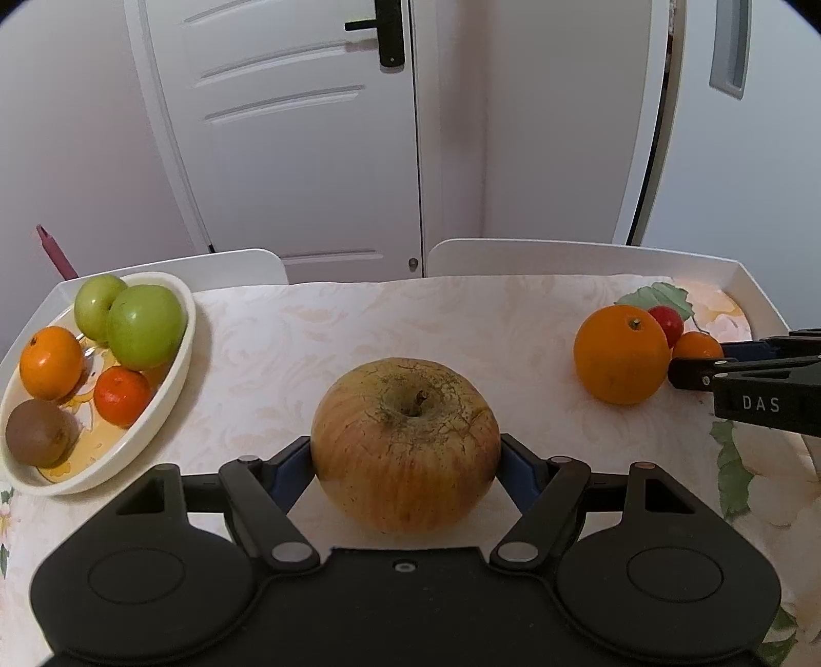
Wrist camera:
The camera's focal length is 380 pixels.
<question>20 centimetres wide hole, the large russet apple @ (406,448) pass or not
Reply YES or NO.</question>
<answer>YES</answer>
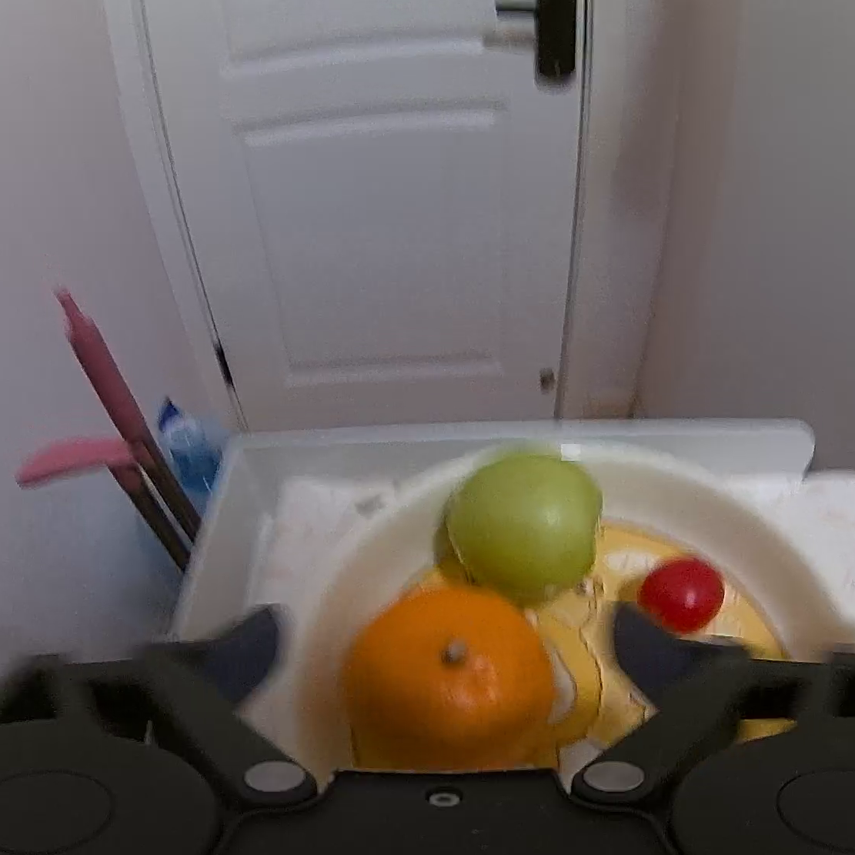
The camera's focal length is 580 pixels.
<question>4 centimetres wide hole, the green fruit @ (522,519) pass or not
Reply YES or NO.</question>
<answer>NO</answer>
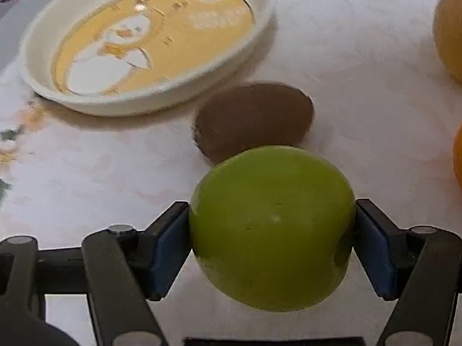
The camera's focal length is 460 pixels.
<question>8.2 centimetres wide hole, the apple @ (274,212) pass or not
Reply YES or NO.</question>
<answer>YES</answer>
